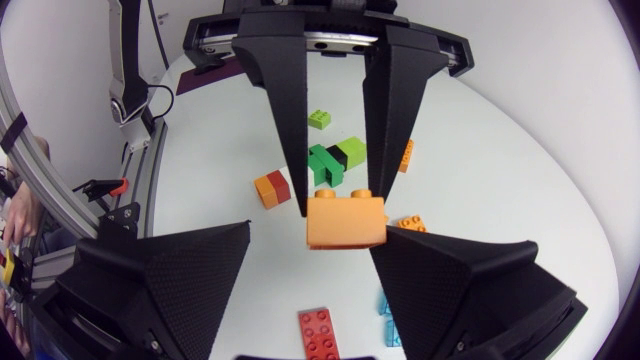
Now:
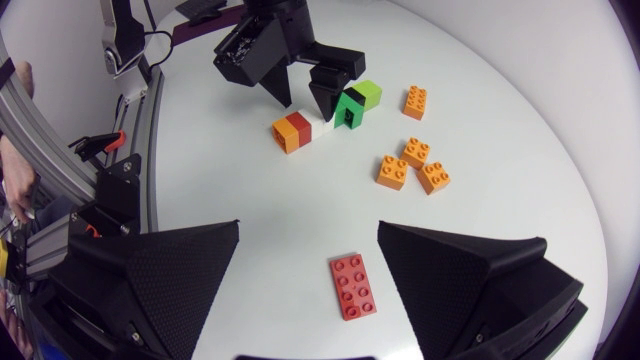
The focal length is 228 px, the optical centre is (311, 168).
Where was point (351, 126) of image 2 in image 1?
[331, 184]
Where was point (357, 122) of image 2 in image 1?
[337, 180]
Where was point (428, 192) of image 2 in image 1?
hidden
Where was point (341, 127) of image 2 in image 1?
[322, 185]
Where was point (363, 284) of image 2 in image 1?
[328, 336]
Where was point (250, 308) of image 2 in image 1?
[226, 347]
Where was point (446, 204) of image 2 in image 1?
hidden
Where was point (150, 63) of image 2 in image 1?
[153, 114]
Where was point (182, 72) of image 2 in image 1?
[184, 122]
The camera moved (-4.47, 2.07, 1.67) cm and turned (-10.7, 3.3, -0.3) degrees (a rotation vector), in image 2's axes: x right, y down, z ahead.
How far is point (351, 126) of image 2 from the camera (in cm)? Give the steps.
Same point in image 1: (331, 184)
Lens distortion: small
With the camera's turn undone = (331, 184) rotated by (10.7, -3.3, 0.3) degrees = (318, 141)
Shift in x = 318 - 351 = -33 px
Pixels from centre = 318 - 311 = 7 px
Depth = (focal length · move right - pixels from centre · move ahead) / shift = (228 · (-4.47) - 7 · 1.67) / (-33) = (-1019.16 - 11.69) / (-33) = -1030.85 / (-33) = 31.2 cm
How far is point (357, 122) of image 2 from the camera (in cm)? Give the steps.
Same point in image 1: (337, 180)
Lens distortion: small
With the camera's turn undone = (337, 180) rotated by (10.7, -3.3, 0.3) degrees = (324, 137)
Shift in x = 324 - 357 = -33 px
Pixels from centre = 324 - 311 = 13 px
Depth = (focal length · move right - pixels from centre · move ahead) / shift = (228 · (-4.47) - 13 · 1.67) / (-33) = (-1019.16 - 21.71) / (-33) = -1040.87 / (-33) = 31.5 cm
